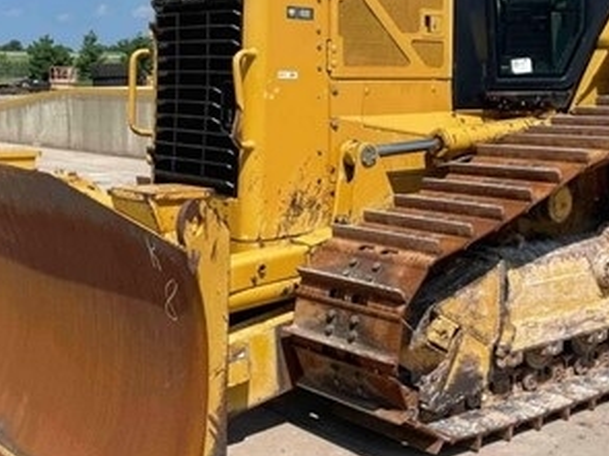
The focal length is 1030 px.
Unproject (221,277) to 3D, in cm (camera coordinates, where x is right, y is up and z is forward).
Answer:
(-28, -17, 357)

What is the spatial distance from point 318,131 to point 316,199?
0.34m

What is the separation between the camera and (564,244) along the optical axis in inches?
221

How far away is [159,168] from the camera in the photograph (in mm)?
5666

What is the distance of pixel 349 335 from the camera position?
14.8ft

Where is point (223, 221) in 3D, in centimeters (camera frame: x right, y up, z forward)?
(-28, 2, 355)

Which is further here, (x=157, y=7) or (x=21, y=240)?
(x=157, y=7)

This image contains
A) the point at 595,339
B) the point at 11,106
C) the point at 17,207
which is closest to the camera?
the point at 17,207

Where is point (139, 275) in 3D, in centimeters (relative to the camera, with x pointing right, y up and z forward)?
(-60, -17, 380)

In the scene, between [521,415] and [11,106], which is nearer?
[521,415]

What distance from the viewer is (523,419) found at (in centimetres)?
490

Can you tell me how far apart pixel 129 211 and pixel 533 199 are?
202 cm

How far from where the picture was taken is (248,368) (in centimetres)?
465

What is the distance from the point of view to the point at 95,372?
4.13 meters

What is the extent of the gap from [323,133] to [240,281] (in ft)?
3.09

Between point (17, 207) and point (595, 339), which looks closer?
point (17, 207)

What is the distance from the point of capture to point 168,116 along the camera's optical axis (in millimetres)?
5582

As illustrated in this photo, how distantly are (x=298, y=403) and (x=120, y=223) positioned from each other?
6.91 feet

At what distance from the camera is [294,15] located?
5039mm

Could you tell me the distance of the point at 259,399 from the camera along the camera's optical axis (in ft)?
15.6

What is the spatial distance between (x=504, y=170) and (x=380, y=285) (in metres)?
1.08

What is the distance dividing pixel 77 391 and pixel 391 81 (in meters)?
2.36

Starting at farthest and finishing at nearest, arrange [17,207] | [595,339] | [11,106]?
1. [11,106]
2. [595,339]
3. [17,207]
